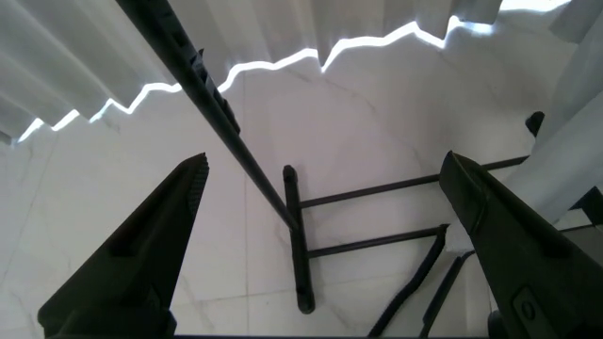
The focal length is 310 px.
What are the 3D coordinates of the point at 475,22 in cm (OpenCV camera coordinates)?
(61.0, -51.2, 104.4)

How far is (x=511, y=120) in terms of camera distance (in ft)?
2.897

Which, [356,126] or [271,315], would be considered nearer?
[271,315]

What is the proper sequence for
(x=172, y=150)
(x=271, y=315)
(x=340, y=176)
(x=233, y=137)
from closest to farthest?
(x=233, y=137) → (x=271, y=315) → (x=340, y=176) → (x=172, y=150)

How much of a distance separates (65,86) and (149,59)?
0.326 metres

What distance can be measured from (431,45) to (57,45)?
4.121 feet

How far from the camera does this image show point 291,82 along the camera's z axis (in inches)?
43.68

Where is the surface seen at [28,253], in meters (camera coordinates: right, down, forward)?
(-0.870, 0.270, 0.979)

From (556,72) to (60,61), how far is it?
1.613m

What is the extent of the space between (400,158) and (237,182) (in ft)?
1.635

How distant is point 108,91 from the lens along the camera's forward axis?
1.156 meters

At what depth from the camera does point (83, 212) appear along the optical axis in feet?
3.345

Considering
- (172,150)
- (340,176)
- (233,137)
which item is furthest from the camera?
(172,150)

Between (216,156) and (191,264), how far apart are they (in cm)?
35.0

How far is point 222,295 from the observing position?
0.804 m

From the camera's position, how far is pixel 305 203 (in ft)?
2.901

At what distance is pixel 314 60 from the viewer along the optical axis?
3.709 ft

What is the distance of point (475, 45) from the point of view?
1.025 meters

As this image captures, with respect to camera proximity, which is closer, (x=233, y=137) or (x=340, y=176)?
(x=233, y=137)

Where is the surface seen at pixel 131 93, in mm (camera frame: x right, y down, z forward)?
(-659, -303, 1204)

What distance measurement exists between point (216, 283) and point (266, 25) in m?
0.838

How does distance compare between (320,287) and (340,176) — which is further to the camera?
(340,176)

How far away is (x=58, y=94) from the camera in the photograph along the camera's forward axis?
1.125m
